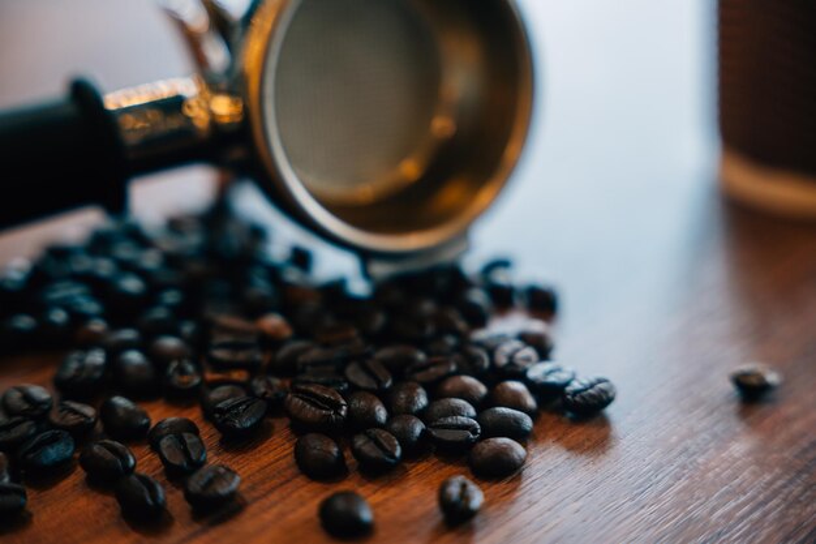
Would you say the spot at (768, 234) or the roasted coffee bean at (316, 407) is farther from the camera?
the spot at (768, 234)

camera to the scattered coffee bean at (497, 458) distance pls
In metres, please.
0.25 metres

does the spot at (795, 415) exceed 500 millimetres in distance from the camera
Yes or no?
no

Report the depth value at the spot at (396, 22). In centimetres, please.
32 centimetres

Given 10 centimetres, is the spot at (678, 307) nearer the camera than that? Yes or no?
no

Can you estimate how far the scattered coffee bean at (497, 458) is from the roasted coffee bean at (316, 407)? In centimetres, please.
4 centimetres

